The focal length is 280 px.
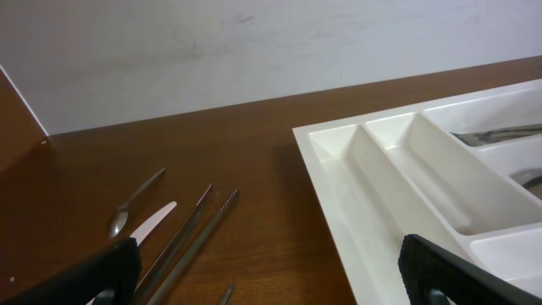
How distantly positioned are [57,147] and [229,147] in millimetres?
405

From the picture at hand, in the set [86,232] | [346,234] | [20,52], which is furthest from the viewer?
[20,52]

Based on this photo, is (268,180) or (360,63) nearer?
(268,180)

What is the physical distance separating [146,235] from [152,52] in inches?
15.44

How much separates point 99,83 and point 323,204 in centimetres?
57.0

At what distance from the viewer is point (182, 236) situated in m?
0.33

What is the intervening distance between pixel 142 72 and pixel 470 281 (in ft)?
2.10

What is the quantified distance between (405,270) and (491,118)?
0.44 meters

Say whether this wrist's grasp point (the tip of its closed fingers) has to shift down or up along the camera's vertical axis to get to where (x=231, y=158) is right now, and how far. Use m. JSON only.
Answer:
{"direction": "up", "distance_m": 0.025}

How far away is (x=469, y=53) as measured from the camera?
57.8 centimetres

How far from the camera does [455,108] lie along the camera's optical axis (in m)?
0.40

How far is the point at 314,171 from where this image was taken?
308 mm

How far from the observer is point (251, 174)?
40.5 cm

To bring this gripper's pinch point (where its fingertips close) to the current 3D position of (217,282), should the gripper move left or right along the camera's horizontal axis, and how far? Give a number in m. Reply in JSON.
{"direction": "left", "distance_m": 0.054}

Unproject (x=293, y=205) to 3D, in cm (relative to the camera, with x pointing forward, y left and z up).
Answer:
(34.1, -2.6, -6.4)

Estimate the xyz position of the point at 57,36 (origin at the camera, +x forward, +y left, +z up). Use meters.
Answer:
(0.541, 0.428, 0.233)

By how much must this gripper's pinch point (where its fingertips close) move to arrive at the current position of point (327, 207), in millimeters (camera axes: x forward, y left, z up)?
(165, -53, -18)

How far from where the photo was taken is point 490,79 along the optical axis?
1.743 feet

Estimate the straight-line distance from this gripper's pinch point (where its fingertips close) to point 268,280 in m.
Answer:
0.19

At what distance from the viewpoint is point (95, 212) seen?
39.0 centimetres

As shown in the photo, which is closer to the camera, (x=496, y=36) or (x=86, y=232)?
(x=86, y=232)

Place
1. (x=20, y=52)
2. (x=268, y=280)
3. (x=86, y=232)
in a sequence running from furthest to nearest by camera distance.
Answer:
(x=20, y=52), (x=86, y=232), (x=268, y=280)

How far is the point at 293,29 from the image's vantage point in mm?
545

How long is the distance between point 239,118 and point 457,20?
480mm

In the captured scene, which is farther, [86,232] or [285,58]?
[285,58]

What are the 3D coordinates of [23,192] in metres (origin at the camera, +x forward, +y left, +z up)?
(0.463, 0.424, -0.067)

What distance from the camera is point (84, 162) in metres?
0.52
